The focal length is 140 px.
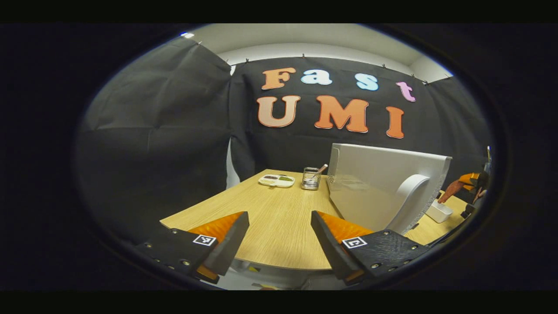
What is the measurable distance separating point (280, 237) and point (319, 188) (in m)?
0.428

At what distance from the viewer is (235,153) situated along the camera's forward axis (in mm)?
1154

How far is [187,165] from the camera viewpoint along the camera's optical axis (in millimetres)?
756

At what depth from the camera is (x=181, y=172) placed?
713 mm

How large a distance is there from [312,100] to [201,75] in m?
0.872

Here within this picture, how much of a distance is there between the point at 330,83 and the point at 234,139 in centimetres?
93.8

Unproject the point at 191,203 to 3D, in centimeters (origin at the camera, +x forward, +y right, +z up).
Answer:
(79.5, -61.9, -35.4)

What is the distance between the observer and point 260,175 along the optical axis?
0.806 m

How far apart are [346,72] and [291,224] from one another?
4.037ft

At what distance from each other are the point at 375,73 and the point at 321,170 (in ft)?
3.718

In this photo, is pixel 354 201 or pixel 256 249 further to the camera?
pixel 354 201

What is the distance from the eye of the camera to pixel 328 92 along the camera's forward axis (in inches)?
34.58

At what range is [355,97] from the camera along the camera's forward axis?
0.827 m

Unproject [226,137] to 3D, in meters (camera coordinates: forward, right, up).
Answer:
(1.093, -0.443, 0.209)

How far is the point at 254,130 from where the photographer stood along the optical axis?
106.4 cm

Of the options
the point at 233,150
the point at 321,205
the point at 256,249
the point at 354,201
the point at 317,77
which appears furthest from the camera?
the point at 233,150

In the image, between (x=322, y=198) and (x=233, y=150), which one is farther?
(x=233, y=150)

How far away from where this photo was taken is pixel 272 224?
0.327m

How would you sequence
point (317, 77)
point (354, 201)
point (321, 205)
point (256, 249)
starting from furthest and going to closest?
point (317, 77)
point (321, 205)
point (354, 201)
point (256, 249)

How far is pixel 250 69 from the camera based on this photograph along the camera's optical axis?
40.01 inches

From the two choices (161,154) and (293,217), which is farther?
(161,154)

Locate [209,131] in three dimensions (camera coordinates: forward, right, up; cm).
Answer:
(91.1, -50.5, 23.3)

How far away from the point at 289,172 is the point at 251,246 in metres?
0.735
